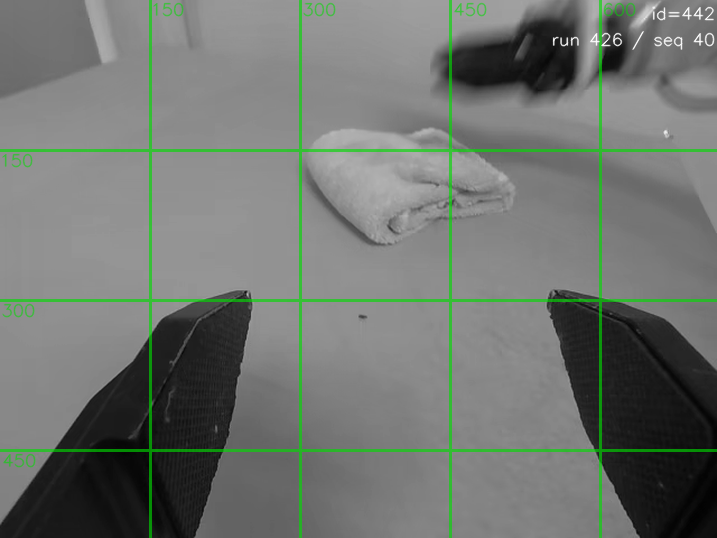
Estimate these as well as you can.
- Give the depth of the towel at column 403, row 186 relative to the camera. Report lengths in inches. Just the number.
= 13.6
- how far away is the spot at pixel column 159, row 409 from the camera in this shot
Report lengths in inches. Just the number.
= 2.4
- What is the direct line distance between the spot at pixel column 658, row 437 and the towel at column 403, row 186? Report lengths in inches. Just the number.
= 11.6
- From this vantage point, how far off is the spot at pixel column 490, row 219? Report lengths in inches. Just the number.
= 15.7
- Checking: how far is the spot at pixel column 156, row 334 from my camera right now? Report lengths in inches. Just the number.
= 2.9
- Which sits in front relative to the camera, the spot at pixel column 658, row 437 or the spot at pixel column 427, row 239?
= spot at pixel column 658, row 437
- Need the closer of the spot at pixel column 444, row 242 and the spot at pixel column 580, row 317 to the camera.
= spot at pixel column 580, row 317
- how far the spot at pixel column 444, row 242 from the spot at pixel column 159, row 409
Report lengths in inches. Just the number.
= 12.7
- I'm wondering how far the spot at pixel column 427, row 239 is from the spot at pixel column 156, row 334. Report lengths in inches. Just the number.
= 12.2
